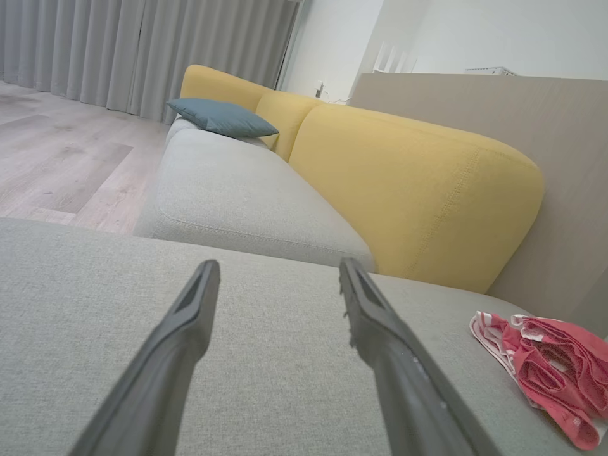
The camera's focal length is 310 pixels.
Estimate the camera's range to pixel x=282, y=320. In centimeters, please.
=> 33.6
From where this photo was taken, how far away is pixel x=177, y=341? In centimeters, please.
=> 7.0
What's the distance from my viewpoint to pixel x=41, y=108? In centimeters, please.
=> 229.2
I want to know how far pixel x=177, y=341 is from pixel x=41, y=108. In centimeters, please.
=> 319.8
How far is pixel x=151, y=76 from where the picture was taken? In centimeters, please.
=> 318.2
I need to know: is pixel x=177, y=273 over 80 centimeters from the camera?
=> Nope.
